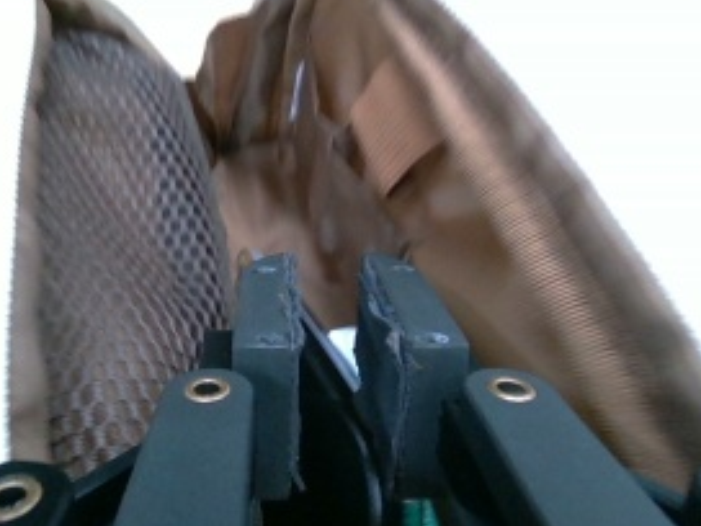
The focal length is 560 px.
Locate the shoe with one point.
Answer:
(122, 217)

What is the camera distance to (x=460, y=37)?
0.09 metres

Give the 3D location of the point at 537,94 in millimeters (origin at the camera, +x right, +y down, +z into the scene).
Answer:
(80, -73, 255)

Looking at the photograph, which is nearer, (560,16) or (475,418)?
(475,418)

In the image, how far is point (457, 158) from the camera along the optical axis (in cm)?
10.8

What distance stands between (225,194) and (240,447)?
0.543 feet

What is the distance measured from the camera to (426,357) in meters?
0.08

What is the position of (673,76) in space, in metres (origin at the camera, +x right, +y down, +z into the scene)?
(0.140, -0.081, 0.263)

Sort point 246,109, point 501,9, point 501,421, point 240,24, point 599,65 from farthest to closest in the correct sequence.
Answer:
point 501,9
point 599,65
point 246,109
point 240,24
point 501,421

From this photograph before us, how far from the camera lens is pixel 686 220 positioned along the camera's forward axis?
22.1 centimetres

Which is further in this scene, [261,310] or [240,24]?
[240,24]

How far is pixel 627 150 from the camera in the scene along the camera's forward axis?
238 millimetres

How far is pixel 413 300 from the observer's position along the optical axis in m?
0.09

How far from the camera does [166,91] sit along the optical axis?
0.15 meters

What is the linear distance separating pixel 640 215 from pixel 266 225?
138mm

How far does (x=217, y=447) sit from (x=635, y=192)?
212 millimetres

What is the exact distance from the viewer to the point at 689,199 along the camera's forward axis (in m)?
0.23
